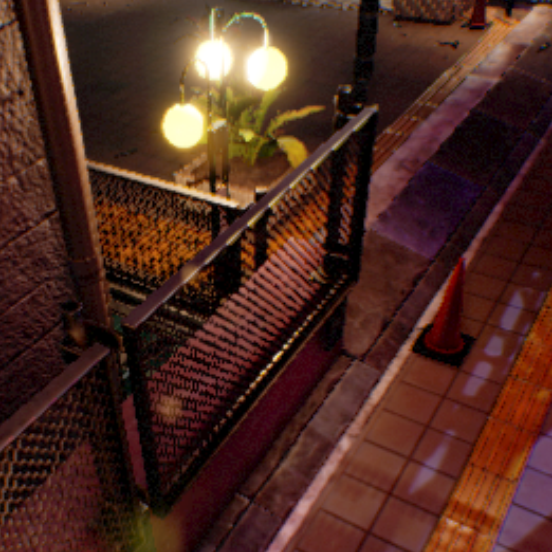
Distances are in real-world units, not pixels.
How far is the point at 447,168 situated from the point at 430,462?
4085 mm

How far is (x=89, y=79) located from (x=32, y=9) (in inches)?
294

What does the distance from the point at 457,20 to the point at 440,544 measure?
10.1m

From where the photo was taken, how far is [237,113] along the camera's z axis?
6.47 m

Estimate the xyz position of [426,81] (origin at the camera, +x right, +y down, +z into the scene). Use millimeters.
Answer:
(1981, -2638, 10044)

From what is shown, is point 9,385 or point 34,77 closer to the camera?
point 34,77

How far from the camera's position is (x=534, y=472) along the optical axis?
4730 mm

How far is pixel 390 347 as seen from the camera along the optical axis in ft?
18.7

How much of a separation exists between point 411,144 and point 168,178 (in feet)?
9.31

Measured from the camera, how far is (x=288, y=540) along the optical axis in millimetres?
4201

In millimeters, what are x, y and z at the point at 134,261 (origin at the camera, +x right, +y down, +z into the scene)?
(-1273, -113, 5851)

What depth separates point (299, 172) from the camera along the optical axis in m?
3.32

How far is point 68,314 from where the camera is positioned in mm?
2341

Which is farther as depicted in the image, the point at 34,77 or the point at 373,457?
the point at 373,457

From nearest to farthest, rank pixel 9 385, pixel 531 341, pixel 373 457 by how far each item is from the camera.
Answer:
pixel 9 385 → pixel 373 457 → pixel 531 341

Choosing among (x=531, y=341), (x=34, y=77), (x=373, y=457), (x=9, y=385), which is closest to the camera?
(x=34, y=77)

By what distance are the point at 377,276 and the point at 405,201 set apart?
1281 millimetres

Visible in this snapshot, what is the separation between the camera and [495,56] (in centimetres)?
1063

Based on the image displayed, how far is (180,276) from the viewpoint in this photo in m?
2.62

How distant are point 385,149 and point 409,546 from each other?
5149 mm

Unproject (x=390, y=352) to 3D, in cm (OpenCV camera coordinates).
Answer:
(89, 65, 568)

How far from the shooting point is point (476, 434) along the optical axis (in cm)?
499
